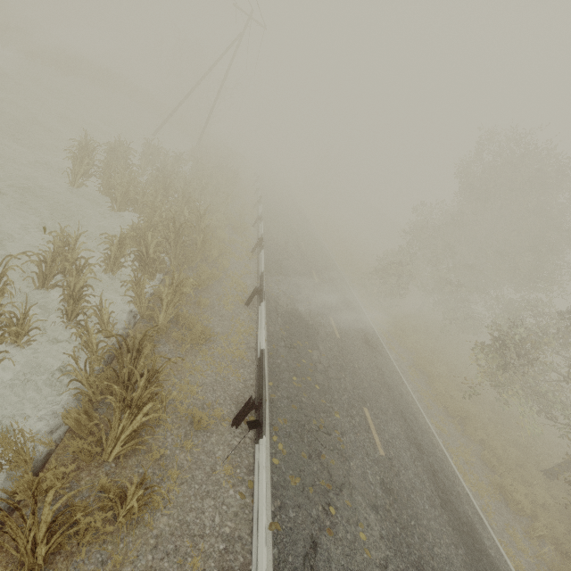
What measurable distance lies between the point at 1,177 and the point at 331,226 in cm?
3342

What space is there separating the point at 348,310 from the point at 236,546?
40.8 ft

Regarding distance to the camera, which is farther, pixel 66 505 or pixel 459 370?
pixel 459 370

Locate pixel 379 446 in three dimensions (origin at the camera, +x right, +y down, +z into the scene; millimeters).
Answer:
(2668, 4565, 8094)

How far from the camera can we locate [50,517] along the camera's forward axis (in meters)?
3.08

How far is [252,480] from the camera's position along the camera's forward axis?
5.61 m

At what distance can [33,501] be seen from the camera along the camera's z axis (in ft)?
8.84

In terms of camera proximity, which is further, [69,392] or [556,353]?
[556,353]

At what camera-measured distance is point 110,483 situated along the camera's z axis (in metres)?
4.24

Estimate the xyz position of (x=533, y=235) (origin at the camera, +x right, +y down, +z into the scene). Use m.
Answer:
(16.73, -3.33, 19.22)

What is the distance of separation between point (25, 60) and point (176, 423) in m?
33.5

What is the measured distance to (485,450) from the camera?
12.1 m

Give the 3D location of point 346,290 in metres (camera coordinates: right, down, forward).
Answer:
(4.06, 0.33, 18.97)

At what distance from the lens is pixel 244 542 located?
4719 mm

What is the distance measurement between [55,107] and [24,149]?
30.4ft

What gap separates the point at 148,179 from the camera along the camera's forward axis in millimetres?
14266

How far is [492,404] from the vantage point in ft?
54.5

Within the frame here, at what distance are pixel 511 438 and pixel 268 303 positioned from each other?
13771 mm

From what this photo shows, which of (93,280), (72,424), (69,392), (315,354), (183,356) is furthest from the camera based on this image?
(315,354)

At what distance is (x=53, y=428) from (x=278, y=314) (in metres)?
7.49

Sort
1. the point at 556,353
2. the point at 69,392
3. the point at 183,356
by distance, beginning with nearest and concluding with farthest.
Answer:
the point at 69,392 < the point at 183,356 < the point at 556,353

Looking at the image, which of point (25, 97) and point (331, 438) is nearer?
point (331, 438)
